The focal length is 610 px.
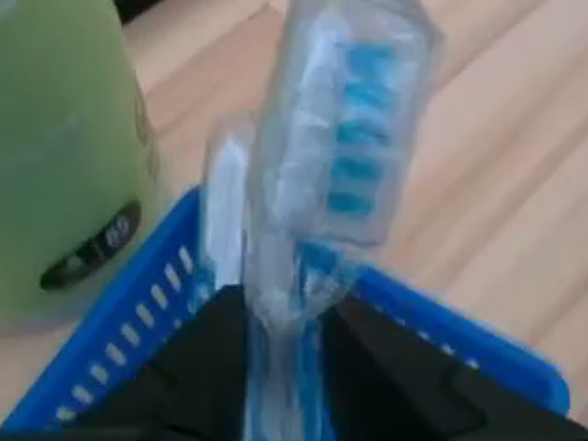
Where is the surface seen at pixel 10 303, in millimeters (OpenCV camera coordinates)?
(-88, 26, 180)

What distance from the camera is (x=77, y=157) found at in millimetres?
153

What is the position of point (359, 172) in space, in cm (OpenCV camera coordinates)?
(1.1, -0.8, 10.9)

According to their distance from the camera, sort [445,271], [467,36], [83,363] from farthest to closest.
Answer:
[467,36]
[445,271]
[83,363]

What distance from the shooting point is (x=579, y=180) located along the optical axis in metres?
0.246

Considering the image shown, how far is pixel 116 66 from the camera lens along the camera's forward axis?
0.160 meters

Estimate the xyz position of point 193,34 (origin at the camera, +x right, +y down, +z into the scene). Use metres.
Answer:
(-0.048, -0.087, 0.278)

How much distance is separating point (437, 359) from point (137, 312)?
0.110 meters

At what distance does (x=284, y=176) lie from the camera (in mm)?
106

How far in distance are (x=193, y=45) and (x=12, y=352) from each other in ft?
0.507

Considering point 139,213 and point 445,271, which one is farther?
point 445,271

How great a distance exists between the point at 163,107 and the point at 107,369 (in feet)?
0.426

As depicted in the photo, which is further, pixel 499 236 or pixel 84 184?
pixel 499 236

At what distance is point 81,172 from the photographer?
0.518 ft

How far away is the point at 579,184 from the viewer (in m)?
0.245

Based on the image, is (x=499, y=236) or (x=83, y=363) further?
(x=499, y=236)

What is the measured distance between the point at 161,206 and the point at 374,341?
149mm

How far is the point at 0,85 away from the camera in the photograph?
0.117m

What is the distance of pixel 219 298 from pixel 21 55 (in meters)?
0.066

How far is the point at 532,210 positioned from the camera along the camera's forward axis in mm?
239

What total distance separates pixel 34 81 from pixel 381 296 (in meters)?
0.101

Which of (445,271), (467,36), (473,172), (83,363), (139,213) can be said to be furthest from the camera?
(467,36)

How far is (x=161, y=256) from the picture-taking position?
0.554 feet
